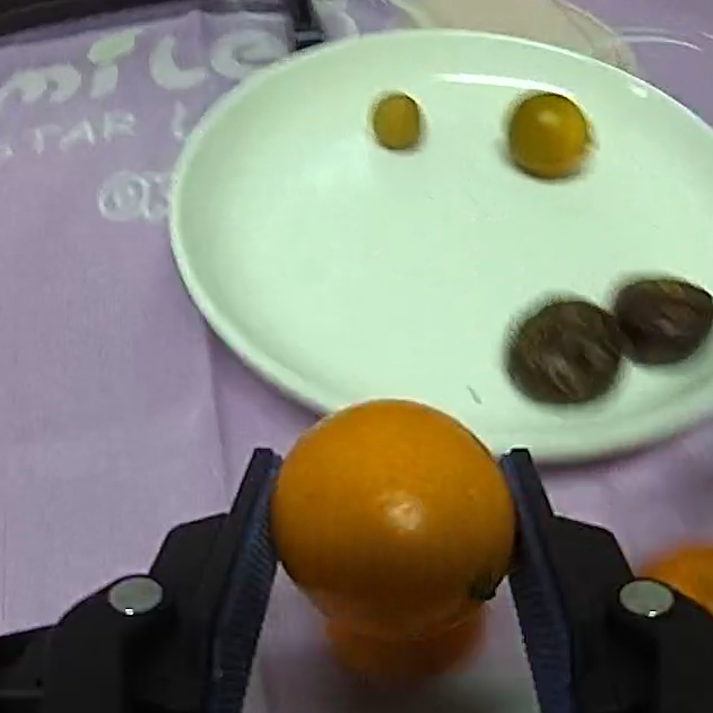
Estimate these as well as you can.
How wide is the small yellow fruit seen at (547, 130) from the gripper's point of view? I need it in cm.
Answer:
Around 3.9cm
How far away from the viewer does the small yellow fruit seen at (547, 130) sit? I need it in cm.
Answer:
Around 30.0cm
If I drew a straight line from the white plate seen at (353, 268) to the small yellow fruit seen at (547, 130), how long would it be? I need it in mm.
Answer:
Around 108mm
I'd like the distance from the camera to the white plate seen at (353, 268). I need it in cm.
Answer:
Around 28.0cm
